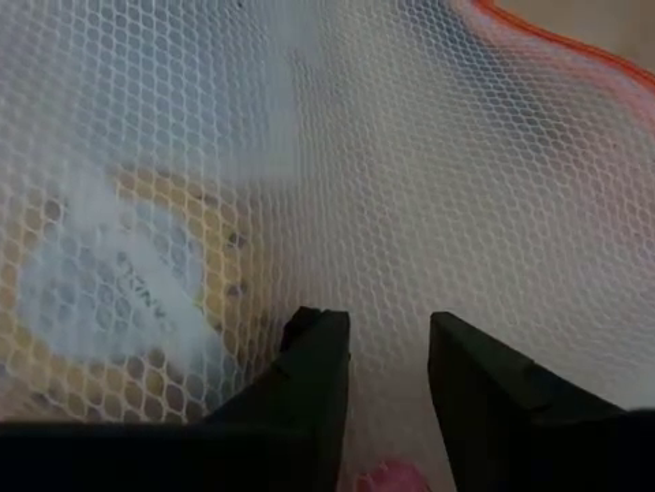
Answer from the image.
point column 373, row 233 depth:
14.4 centimeters.
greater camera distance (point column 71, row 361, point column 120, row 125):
Point column 120, row 125.
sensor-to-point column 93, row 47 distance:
13.2 centimeters.
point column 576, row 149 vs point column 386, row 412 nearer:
Point column 386, row 412.
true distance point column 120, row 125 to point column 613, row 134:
16.5 centimeters.
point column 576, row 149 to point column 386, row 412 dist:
11.7 centimeters.
